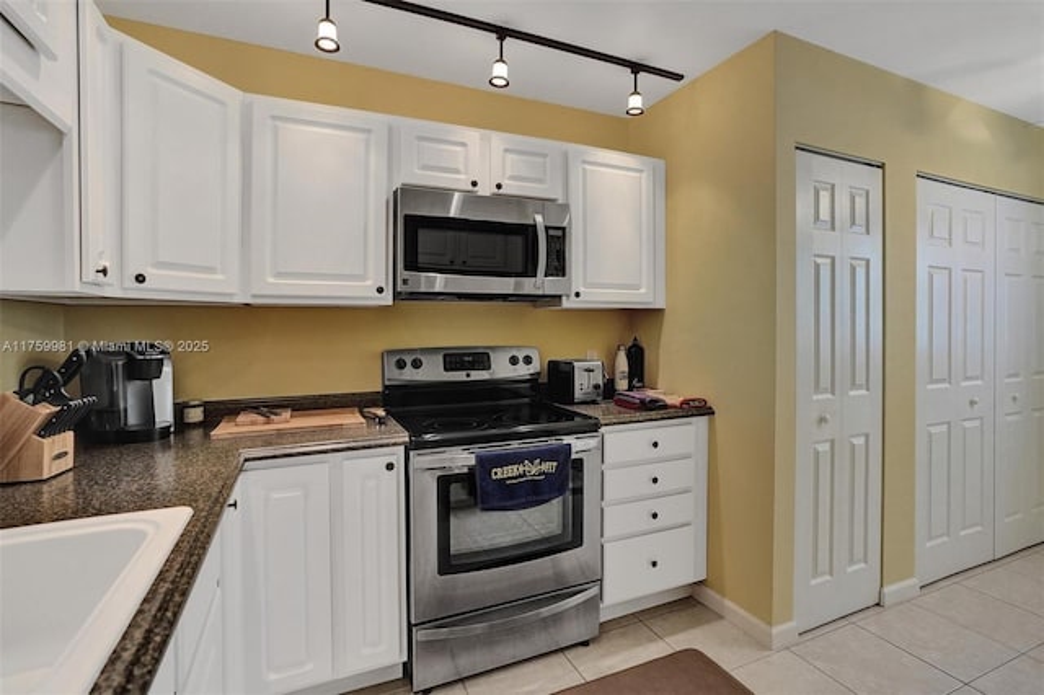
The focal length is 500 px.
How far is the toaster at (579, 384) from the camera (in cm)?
257.4
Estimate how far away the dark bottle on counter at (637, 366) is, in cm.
287.3
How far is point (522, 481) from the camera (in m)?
1.962
